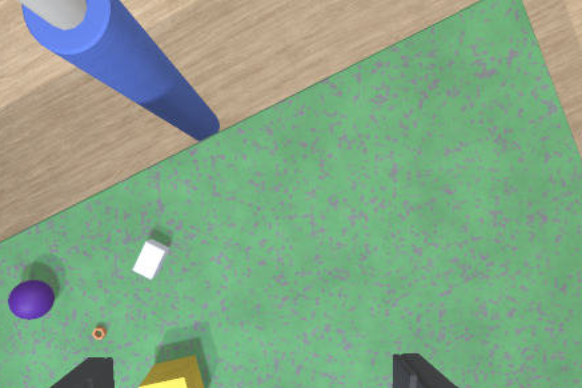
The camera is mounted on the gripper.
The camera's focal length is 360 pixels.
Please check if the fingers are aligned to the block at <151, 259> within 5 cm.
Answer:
Nope.
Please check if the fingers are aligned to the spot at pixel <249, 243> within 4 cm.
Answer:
Yep.
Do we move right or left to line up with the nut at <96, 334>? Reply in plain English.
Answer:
The nut at <96, 334> lies to the gripper's left.
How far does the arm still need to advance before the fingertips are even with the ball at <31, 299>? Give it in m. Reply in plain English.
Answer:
Only counting the approach direction, the ball at <31, 299> is forward of the fingertip plane by 0.236 m.
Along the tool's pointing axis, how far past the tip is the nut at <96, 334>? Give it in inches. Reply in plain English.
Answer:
The approach depth from the fingertips to the nut at <96, 334> is about 10.6 in.
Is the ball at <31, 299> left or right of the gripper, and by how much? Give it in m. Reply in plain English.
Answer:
The lateral move that lines the hand up with the ball at <31, 299> is 0.240 m to the left.
